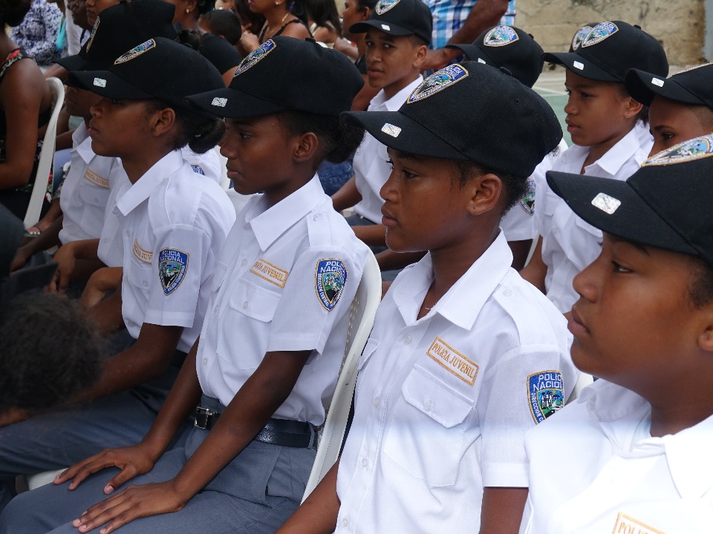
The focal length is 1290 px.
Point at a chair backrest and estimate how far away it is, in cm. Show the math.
Pixel: (347, 374)
Opposite edges: (305, 499), (373, 256)
Size in pixels = √((373 - 305)² + (499 - 256)²) = 252 px
True size ≈ 33.5 cm
Distance = focal length × true size / size in pixels = 1290 × 33.5 / 252 = 171.5 cm
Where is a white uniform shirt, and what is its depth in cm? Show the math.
Pixel: (282, 297)
Opposite edges: (275, 415), (315, 178)
Size in pixels = √((315 - 275)² + (415 - 178)²) = 240 px
True size ≈ 33.3 cm
Distance = focal length × true size / size in pixels = 1290 × 33.3 / 240 = 179.0 cm
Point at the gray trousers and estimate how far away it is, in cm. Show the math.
Pixel: (207, 512)
Opposite edges: (1, 515), (307, 478)
Size in pixels = √((307 - 1)² + (515 - 478)²) = 308 px
True size ≈ 41.1 cm
Distance = focal length × true size / size in pixels = 1290 × 41.1 / 308 = 172.1 cm
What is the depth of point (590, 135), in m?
2.297
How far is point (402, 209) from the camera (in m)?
1.597
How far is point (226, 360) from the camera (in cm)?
178.4
